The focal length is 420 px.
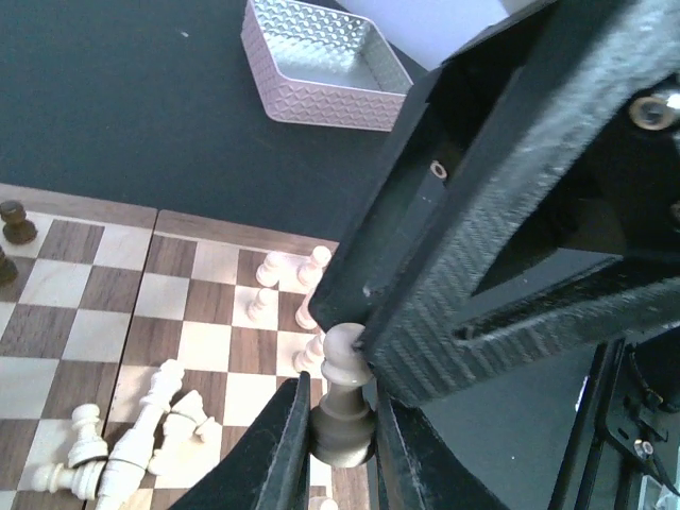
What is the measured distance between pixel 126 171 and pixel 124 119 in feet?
0.210

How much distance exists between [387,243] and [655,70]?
62 mm

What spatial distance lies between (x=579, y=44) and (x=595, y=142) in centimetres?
2.2

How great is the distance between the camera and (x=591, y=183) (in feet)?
0.355

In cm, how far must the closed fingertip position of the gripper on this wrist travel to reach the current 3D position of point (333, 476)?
16.7

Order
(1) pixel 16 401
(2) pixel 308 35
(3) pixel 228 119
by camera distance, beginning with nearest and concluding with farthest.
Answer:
(1) pixel 16 401
(3) pixel 228 119
(2) pixel 308 35

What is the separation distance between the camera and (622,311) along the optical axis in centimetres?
7.5

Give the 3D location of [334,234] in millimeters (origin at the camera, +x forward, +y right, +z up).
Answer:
(375, -7, 21)

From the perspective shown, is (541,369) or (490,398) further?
(541,369)

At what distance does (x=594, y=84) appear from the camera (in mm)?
62

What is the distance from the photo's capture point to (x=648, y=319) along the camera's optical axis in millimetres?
76

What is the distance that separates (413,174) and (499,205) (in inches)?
1.67

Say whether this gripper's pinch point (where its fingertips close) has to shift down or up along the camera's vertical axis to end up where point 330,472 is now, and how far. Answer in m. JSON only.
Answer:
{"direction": "down", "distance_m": 0.089}

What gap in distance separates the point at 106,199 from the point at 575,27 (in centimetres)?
32.8

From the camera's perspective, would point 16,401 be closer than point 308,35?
Yes

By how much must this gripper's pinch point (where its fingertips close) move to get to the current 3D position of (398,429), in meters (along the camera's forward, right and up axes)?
(-0.029, 0.009, 0.006)

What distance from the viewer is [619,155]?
0.076 meters

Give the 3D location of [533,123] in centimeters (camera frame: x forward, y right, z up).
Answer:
(6.4, 3.0, 2.1)

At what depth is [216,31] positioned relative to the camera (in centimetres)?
49.8

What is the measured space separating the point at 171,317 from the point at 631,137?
0.804ft

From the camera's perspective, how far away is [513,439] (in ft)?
1.049

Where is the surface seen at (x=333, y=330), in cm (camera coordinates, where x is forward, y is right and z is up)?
(8.4, -0.2, -1.5)

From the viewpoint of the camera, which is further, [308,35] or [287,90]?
[308,35]

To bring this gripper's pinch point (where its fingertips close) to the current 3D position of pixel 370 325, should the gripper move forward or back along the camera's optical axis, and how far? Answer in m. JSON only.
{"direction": "back", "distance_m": 0.021}

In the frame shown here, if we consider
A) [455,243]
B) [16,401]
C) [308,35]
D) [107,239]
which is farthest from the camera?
[308,35]

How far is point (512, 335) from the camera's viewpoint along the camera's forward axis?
0.075 metres

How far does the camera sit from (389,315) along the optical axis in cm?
7.2
